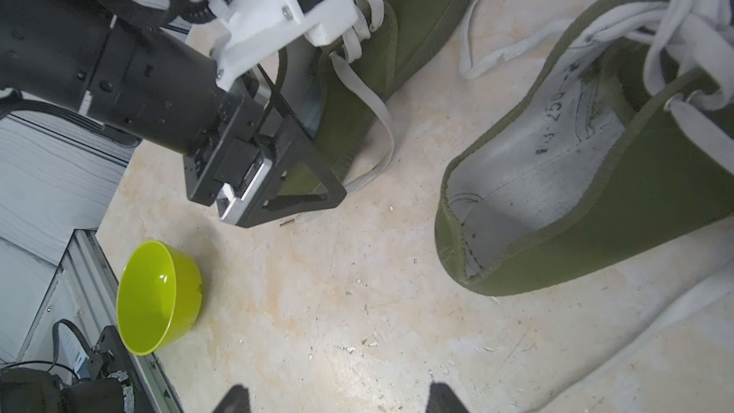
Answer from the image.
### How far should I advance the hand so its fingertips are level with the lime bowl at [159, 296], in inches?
Close to 9.8 inches.

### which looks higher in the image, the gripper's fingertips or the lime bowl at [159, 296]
In the image, the lime bowl at [159, 296] appears higher than the gripper's fingertips.

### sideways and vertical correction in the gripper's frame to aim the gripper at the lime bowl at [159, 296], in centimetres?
You'd move 22.1 centimetres left and 19.6 centimetres down.

